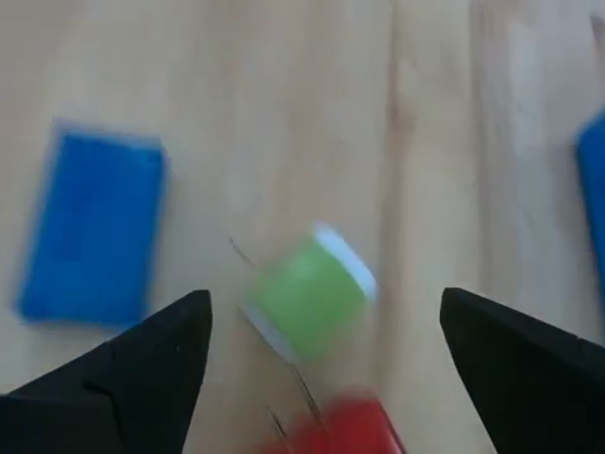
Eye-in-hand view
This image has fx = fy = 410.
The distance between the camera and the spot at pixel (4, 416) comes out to 0.039 m.
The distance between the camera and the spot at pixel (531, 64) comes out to 0.239 m.
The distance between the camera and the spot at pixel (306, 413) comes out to 0.140 m.
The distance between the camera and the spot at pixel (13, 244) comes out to 0.129 m.
